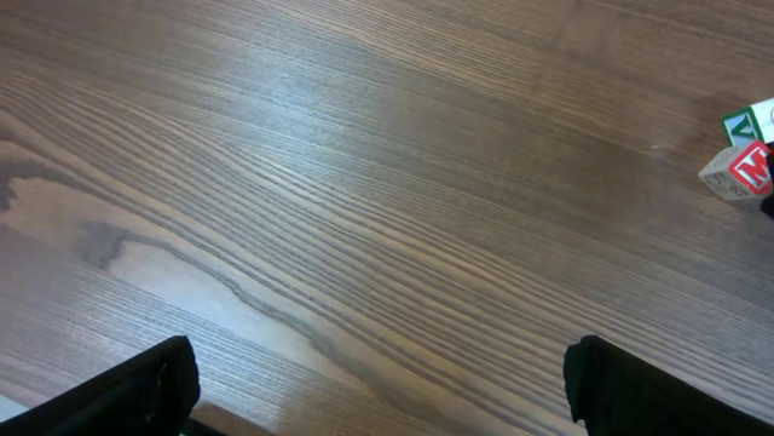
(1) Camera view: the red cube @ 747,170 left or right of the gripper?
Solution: right
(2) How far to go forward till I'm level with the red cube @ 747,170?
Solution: 19 cm
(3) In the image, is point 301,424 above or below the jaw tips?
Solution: below
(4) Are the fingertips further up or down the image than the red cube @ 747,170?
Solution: down
